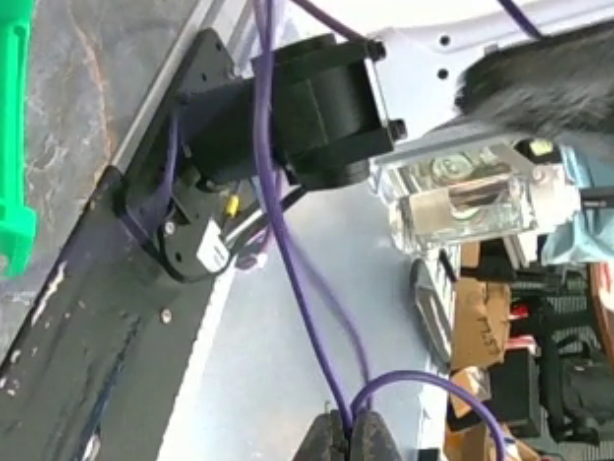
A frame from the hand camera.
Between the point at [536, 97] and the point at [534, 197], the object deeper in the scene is the point at [534, 197].
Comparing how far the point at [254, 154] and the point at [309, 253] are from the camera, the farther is the point at [309, 253].
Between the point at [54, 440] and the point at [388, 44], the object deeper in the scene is the point at [388, 44].
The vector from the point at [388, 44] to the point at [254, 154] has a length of 10 cm.
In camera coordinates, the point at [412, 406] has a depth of 85 cm.
